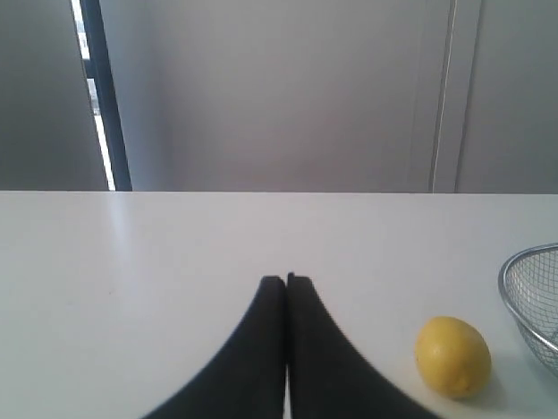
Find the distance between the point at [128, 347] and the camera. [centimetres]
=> 41.3 centimetres
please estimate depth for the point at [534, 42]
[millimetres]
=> 758 millimetres
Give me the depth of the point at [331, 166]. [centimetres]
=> 88.2 centimetres
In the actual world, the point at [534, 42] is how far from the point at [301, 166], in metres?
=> 0.464 metres
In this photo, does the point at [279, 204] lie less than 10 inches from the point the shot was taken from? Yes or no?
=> no
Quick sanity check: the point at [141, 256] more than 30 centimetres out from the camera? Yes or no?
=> yes
